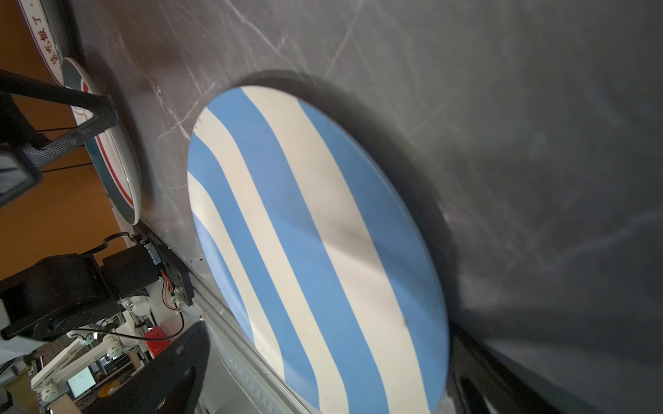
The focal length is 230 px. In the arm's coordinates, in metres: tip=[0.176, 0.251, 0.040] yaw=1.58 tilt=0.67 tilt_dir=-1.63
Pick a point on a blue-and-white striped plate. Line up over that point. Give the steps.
Blue-and-white striped plate: at (316, 253)
Spot straight below the gripper: (358, 296)
Error right in the picture ≈ -0.027 m
Error up in the picture ≈ 0.011 m
Picture right, in the arm's axes = (cos(yaw), sin(yaw)) = (cos(1.58), sin(1.58)) = (-0.009, 1.000)
Picture up, in the arm's axes = (-sin(yaw), cos(yaw)) = (-1.000, -0.009)
Move = error right · picture right + error up · picture up = -0.027 · (-0.009, 1.000) + 0.011 · (-1.000, -0.009) = (-0.011, -0.027) m
Goal = tip + move = (0.176, 0.251) + (-0.011, -0.027) = (0.165, 0.224) m
Distance to move = √((-0.011)² + (-0.027)²) = 0.029 m
Lined up before moving (within 0.02 m)? 0.029 ≥ 0.02, so no
